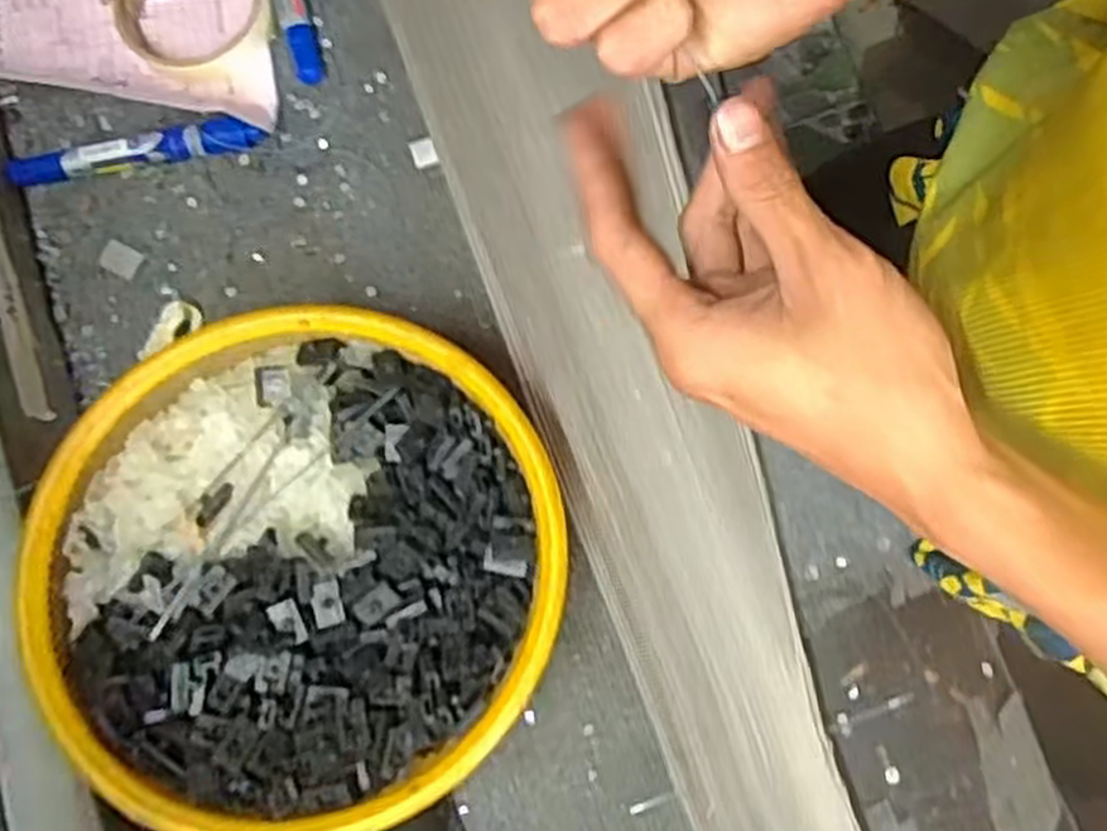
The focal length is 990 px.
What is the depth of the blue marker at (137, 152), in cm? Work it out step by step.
Edge pixels: (5, 171), (262, 129)
True size parallel to the image plane ≈ 14.8 cm
Size in the image = √((262 − 5)² + (171 − 129)²) = 260 px
Distance from the camera = focal length × true size / size in the image = 990 × 14.8 / 260 = 56.4 cm
